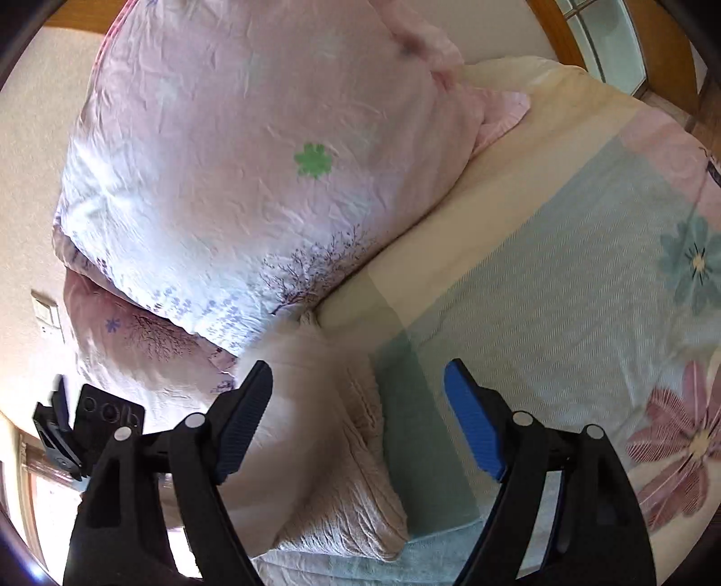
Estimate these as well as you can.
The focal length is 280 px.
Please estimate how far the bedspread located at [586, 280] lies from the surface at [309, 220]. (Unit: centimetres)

~20 centimetres

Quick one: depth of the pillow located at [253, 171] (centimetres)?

~17 centimetres

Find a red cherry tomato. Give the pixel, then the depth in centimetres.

This image doesn't seem to have a red cherry tomato in it.

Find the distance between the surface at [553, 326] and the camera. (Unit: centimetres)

~14 centimetres

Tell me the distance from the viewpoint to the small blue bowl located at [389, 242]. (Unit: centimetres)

I don't see a small blue bowl.

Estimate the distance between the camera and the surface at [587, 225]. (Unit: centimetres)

~13 centimetres

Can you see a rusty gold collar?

no

